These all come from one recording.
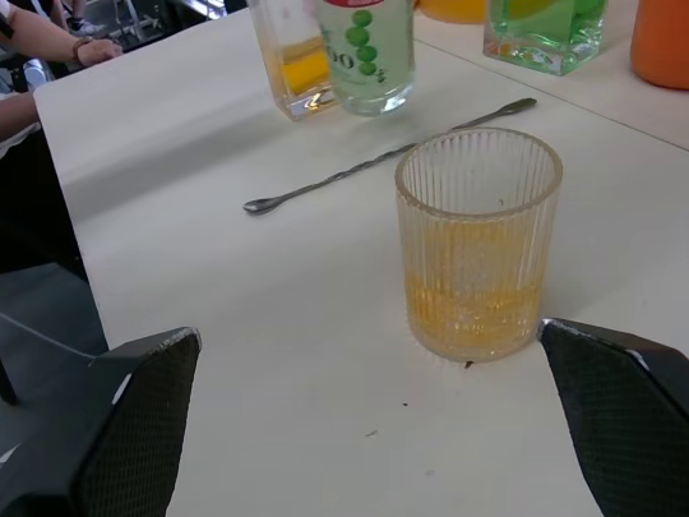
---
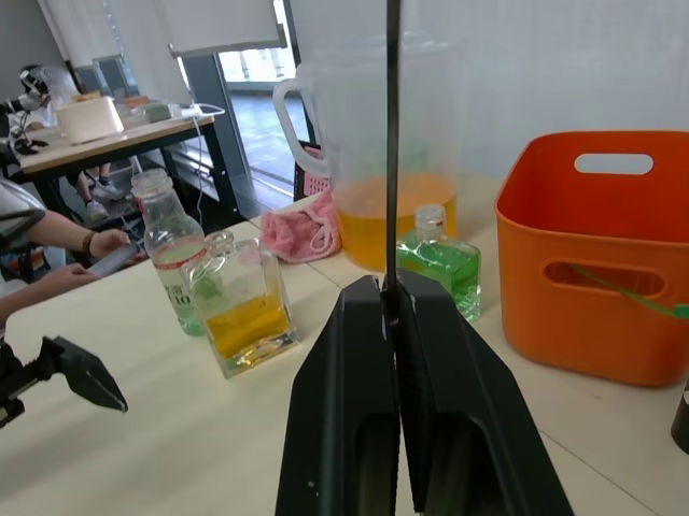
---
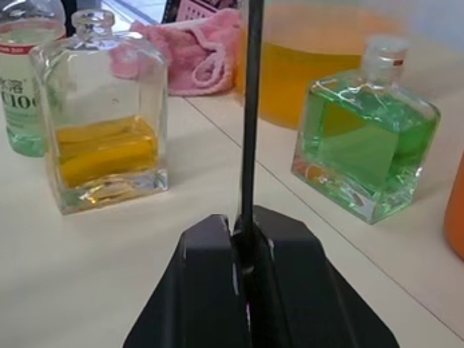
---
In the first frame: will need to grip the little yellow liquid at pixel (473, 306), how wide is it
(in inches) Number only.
2.5
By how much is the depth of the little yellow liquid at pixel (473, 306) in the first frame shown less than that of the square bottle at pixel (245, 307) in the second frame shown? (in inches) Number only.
7.4
